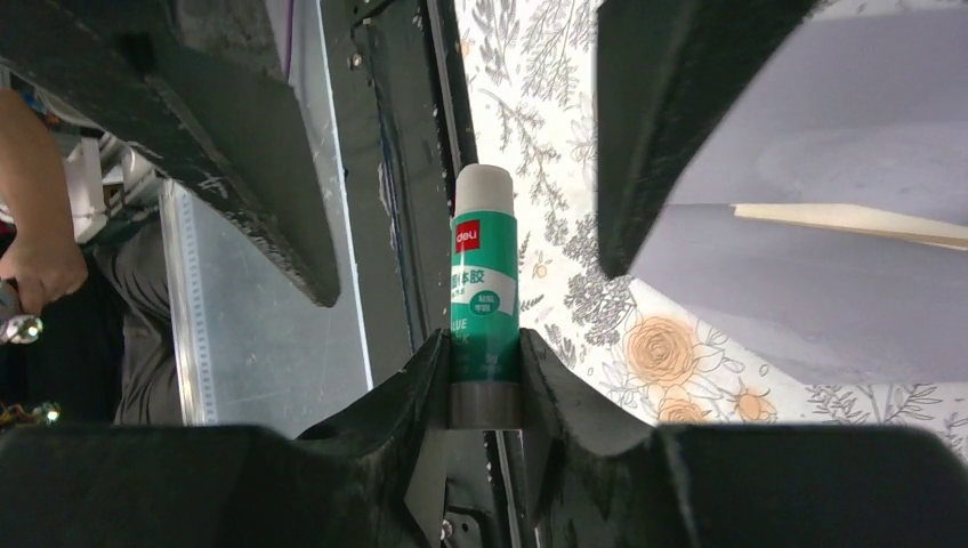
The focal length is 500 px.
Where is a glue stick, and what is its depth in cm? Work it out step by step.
Location: (485, 324)
Endpoints: (485, 166), (485, 428)
Size in pixels = 428 - 166 = 262 px
Real size: about 7.6 cm
Depth = focal length * real size / size in pixels = 500 * 7.6 / 262 = 14.5 cm
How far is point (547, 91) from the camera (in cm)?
32.0
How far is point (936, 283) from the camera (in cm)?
20.7
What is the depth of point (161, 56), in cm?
7.0
